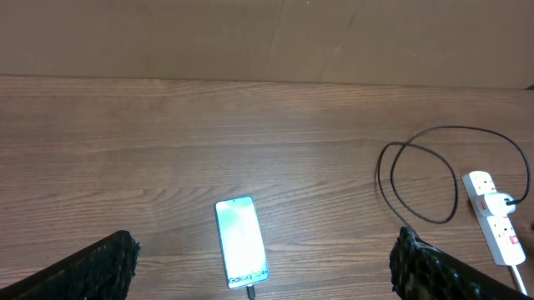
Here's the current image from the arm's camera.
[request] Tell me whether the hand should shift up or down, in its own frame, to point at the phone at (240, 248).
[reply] Down
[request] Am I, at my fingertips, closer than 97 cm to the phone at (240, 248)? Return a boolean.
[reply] True
